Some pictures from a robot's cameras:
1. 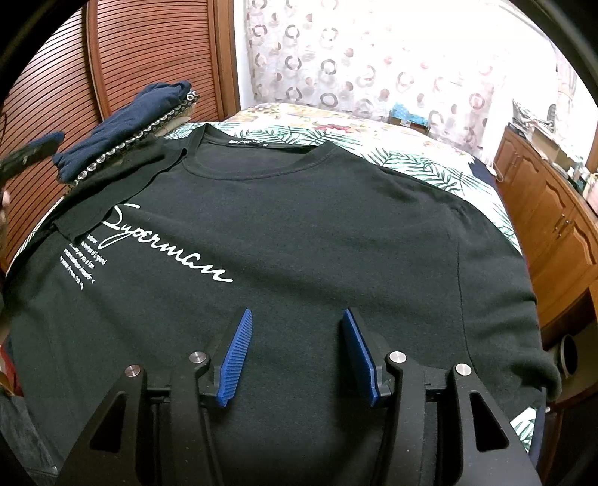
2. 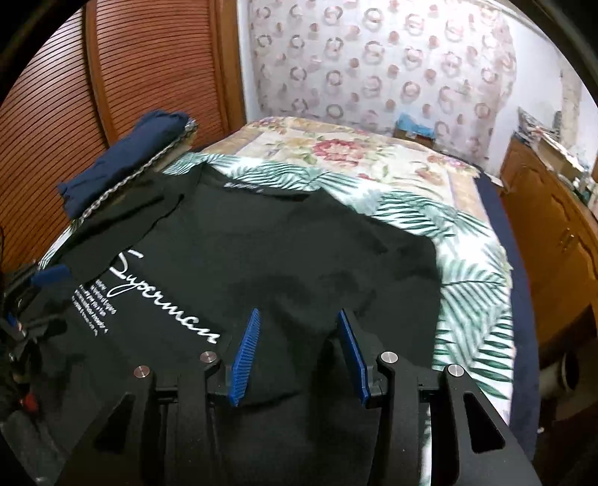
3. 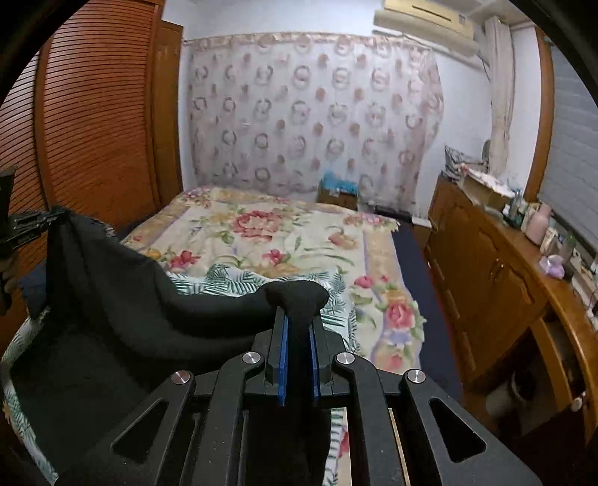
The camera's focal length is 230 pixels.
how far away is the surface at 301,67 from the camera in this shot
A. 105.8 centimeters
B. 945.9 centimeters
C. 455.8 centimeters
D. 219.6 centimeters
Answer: A.
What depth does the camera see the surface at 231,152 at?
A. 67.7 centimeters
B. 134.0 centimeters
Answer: B.
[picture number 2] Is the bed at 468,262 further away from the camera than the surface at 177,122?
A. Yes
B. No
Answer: B.
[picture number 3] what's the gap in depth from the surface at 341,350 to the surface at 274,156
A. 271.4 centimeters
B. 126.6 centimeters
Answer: B.
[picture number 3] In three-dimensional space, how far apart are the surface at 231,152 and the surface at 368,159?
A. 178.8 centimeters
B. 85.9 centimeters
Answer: B.
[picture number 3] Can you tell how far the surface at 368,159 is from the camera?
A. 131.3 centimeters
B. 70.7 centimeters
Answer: A.
